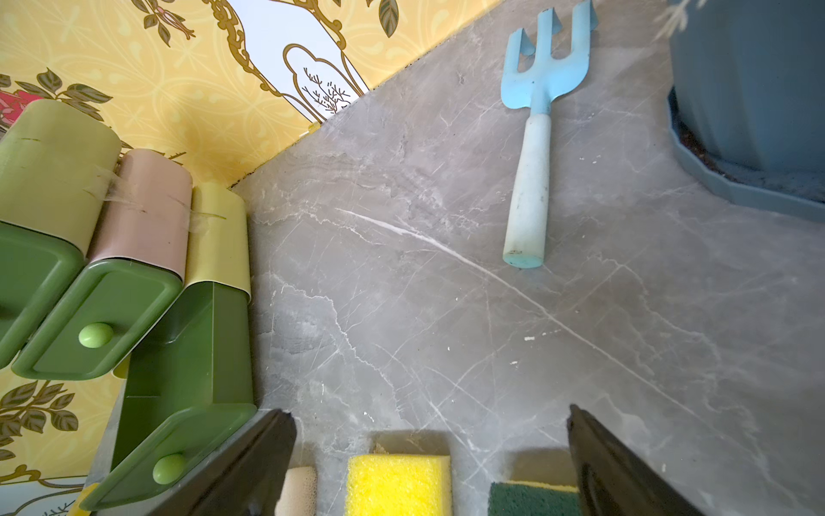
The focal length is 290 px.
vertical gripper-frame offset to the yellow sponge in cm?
down by 11.2 cm

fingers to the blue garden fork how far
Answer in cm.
22.9 cm

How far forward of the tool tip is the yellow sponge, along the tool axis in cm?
4.2 cm

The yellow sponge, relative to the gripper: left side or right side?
left

